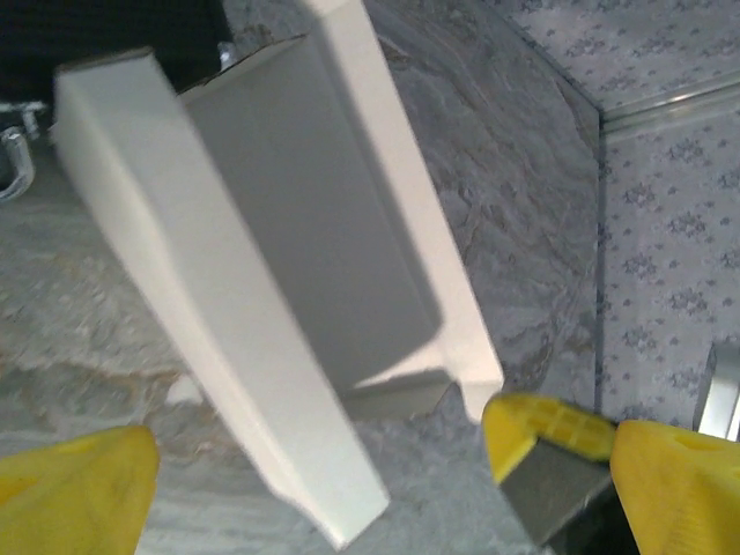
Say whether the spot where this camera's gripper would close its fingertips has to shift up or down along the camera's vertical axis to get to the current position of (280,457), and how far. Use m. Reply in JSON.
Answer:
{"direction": "down", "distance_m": 0.024}

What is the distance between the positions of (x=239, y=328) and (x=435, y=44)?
40.6 centimetres

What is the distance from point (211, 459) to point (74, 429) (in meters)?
0.079

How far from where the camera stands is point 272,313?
5.44 inches

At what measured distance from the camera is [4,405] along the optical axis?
0.699 feet

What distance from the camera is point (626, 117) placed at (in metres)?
0.741

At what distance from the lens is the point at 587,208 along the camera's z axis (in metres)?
0.663

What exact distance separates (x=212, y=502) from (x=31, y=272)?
167mm

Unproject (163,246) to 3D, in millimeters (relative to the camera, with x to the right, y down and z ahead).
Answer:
(-57, -8, 121)

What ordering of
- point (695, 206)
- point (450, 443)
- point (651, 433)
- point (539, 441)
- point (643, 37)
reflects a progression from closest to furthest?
point (651, 433), point (539, 441), point (450, 443), point (643, 37), point (695, 206)

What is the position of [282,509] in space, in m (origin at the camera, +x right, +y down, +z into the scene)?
(-0.064, 0.159, 0.309)

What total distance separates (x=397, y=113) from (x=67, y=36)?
0.138 m

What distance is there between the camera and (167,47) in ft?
0.682

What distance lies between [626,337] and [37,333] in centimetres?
75.1

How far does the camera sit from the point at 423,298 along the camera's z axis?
23.7 cm

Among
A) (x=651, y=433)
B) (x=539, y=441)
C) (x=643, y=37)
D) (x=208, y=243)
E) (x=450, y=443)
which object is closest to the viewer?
(x=651, y=433)

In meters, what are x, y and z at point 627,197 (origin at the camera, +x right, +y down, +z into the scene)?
(0.418, -0.135, 0.748)

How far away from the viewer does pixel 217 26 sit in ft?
0.735

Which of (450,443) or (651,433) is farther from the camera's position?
(450,443)

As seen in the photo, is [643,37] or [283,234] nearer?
[283,234]

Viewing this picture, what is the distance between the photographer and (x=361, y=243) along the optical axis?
0.755 feet

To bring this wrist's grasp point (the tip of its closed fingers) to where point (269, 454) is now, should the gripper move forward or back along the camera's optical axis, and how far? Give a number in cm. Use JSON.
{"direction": "forward", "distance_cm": 6.0}

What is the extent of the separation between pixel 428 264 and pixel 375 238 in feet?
0.096

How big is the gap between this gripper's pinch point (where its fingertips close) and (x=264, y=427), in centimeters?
6.3

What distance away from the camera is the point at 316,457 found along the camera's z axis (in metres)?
0.155

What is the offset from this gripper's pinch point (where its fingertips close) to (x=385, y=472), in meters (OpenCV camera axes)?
(0.007, 0.125, 0.281)

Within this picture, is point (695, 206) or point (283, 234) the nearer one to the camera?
point (283, 234)
